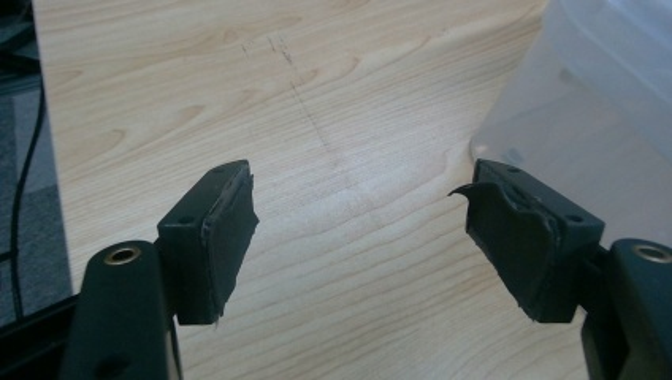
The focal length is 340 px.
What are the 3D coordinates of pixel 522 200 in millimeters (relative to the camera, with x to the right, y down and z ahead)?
(46, 3, 84)

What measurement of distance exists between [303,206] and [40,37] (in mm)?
237

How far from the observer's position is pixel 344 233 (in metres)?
0.192

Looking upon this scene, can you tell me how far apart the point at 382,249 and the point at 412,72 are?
0.139m

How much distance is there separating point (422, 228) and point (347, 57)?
5.51 inches

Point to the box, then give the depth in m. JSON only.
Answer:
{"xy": [588, 119], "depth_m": 0.137}

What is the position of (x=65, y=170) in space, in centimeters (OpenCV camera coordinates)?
(-15.9, -1.1, 20.1)

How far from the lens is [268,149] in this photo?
21.5 cm

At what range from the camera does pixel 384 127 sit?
22.7 cm

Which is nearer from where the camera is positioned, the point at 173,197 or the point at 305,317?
the point at 305,317

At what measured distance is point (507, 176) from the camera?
91 millimetres

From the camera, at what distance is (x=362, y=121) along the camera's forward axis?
22.9 centimetres

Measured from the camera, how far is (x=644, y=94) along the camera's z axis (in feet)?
0.378

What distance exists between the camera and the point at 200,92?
9.18 inches

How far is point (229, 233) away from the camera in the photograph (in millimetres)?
87

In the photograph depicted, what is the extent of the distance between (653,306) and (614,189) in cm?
10.7

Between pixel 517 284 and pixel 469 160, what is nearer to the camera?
pixel 517 284

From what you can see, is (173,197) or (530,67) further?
(173,197)
